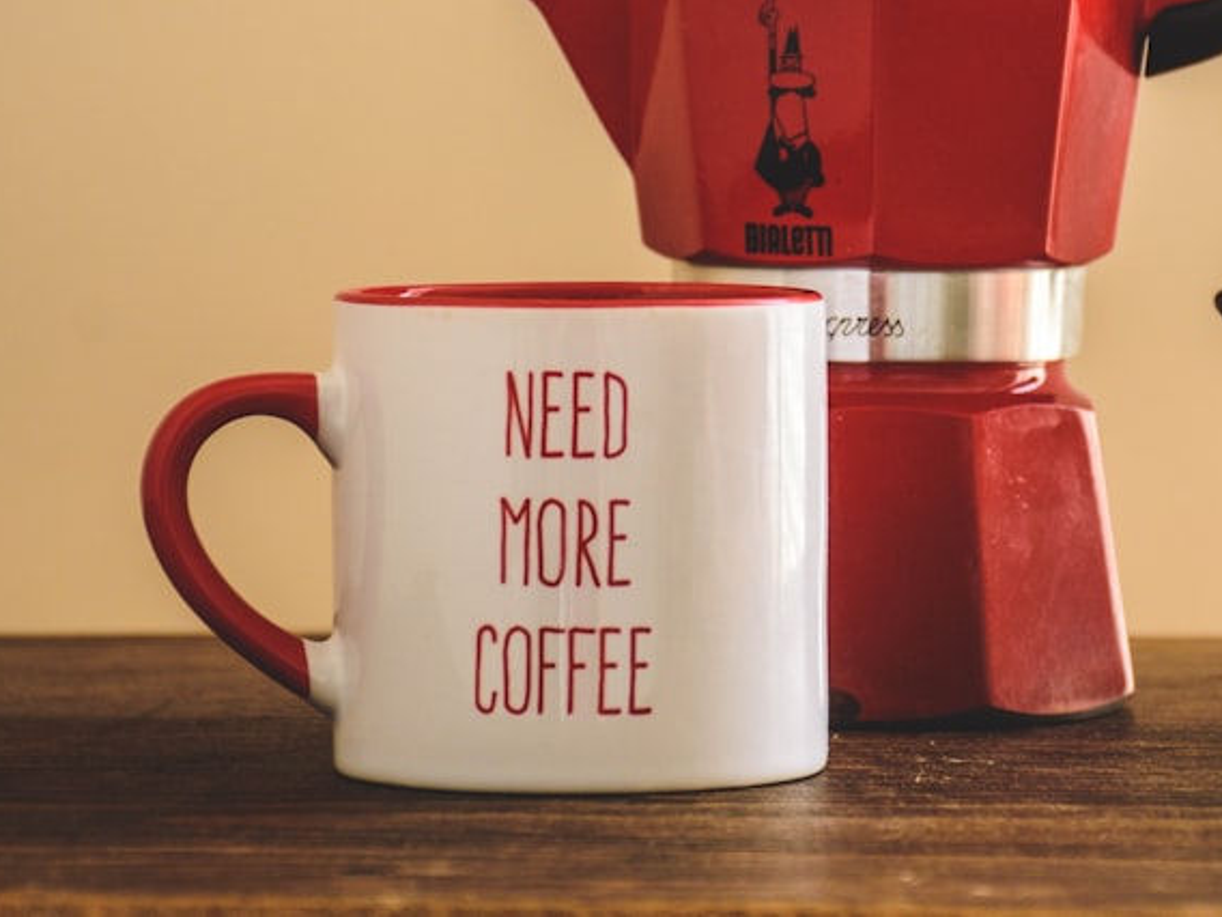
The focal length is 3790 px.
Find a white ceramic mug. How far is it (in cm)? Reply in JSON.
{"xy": [551, 537], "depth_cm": 56.3}
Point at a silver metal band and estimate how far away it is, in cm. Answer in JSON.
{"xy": [930, 308], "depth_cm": 63.6}
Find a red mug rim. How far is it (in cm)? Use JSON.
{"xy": [575, 293], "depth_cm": 60.1}
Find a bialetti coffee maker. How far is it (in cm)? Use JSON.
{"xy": [960, 199], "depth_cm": 63.4}
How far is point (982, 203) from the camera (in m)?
0.635
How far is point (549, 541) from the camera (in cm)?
56.2
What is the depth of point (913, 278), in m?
0.636
